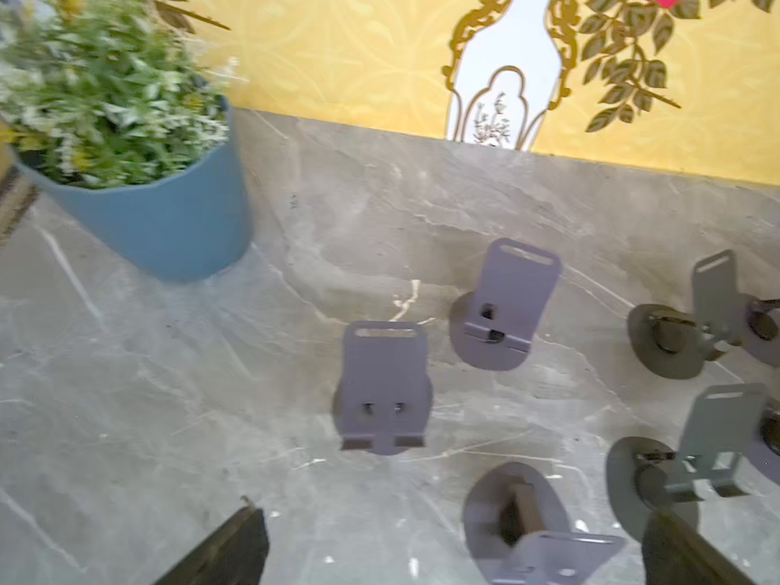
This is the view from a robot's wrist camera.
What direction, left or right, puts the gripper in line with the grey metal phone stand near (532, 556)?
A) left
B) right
B)
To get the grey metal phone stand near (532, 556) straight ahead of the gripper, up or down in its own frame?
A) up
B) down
B)
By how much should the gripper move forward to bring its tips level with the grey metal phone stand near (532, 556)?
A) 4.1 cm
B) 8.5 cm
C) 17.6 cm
B)
